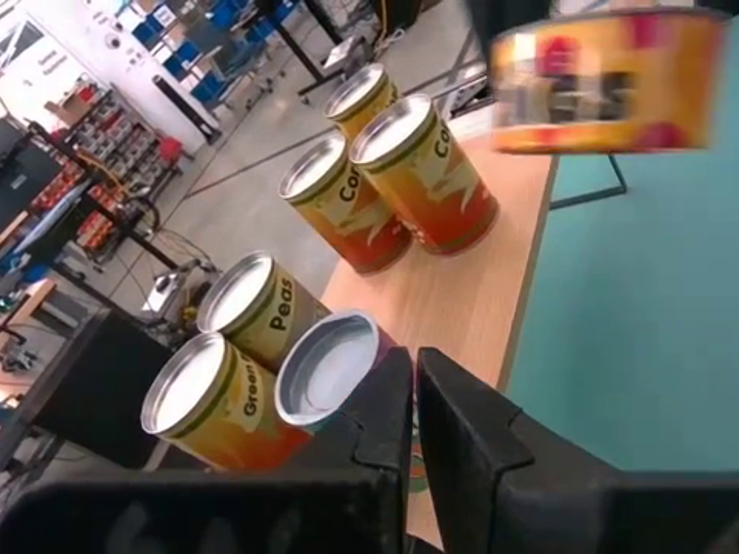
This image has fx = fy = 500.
Give the depth of the spot at pixel [453, 314] relative to the camera. Answer in m.
0.33 m
The spot at pixel [68, 128] is how far from the camera? Answer in m.
4.80 m
Report the depth value at the spot at pixel [60, 414]. Answer in m.
2.20 m
Give me the range from the camera to the spot at pixel [11, 82]. Answer in m.
4.52 m
So how far is the spot at pixel [302, 248] from the spot at pixel [11, 82]? Answer in m.
3.72 m
Which has the larger distance to the camera, the spot at pixel [162, 274] or the spot at pixel [376, 46]?
the spot at pixel [376, 46]
If I'm looking through this camera, how far away is the spot at pixel [302, 248]? Answer in m.
2.85 m
